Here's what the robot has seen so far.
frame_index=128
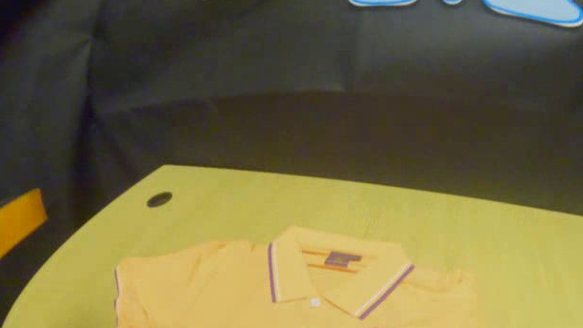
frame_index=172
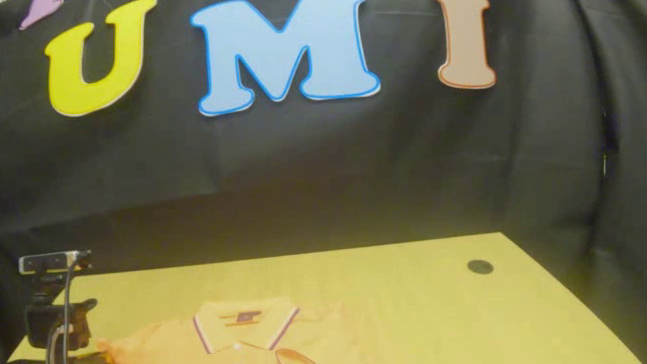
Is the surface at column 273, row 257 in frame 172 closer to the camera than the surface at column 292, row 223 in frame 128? Nope.
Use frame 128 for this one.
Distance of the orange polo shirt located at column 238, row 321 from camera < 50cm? Yep.
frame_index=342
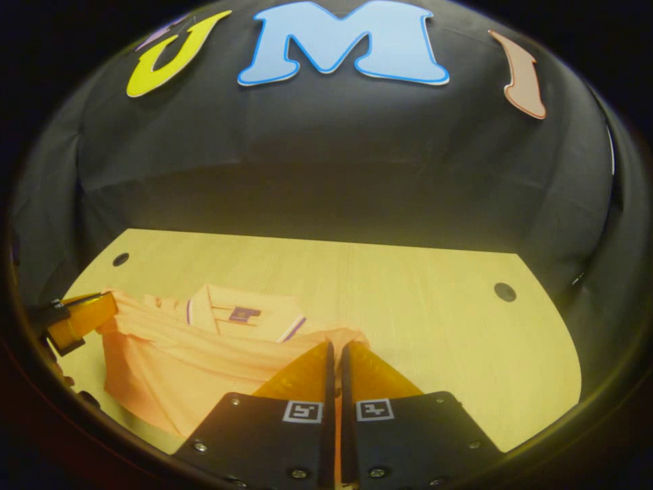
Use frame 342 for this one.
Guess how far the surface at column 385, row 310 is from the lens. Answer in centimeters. 29.1cm.
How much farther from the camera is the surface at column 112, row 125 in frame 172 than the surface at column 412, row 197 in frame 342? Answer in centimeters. 22.6cm.
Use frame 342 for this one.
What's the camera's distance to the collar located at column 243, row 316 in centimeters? 26.7cm.
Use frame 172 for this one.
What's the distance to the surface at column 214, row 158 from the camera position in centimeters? 62.4cm.
